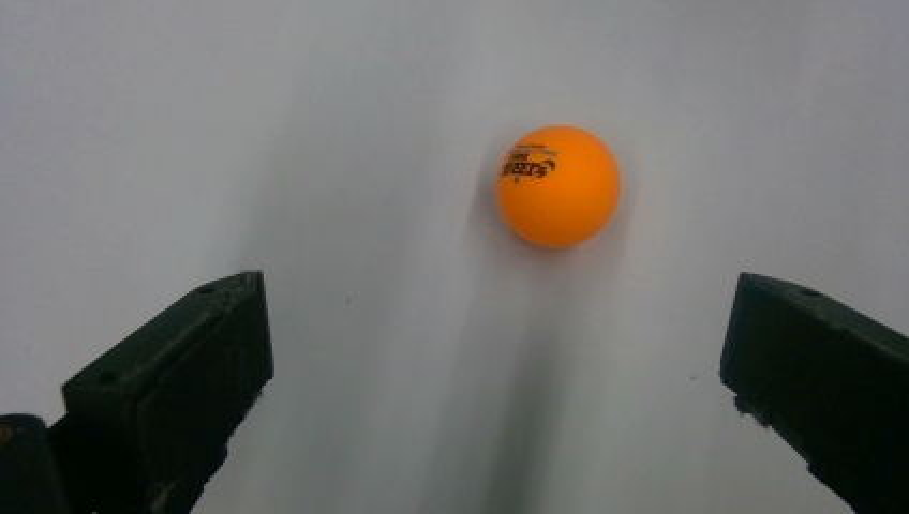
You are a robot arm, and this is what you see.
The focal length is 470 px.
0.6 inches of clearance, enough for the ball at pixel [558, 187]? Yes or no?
No.
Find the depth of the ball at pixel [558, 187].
Around 14.0 centimeters.
